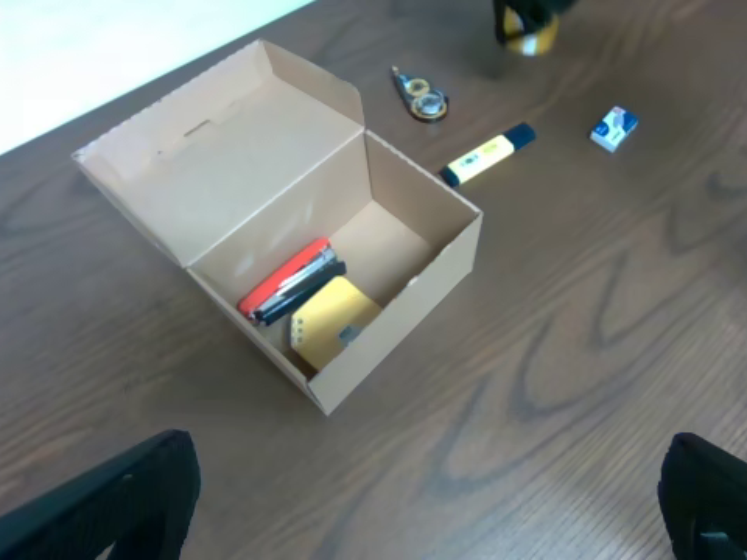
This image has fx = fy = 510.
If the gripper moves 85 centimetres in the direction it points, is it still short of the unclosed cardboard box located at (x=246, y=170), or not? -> no
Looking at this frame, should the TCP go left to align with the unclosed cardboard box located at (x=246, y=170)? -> yes
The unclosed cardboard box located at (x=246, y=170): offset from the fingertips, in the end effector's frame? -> left: 15.3 centimetres, then down: 3.3 centimetres, then forward: 35.8 centimetres
